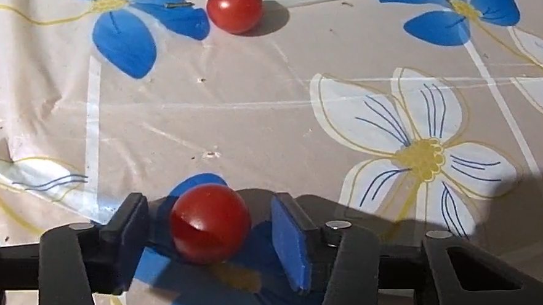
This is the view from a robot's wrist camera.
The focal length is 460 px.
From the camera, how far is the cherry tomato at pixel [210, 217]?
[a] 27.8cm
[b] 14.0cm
b
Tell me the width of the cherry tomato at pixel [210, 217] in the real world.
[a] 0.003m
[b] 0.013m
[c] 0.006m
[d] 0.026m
d
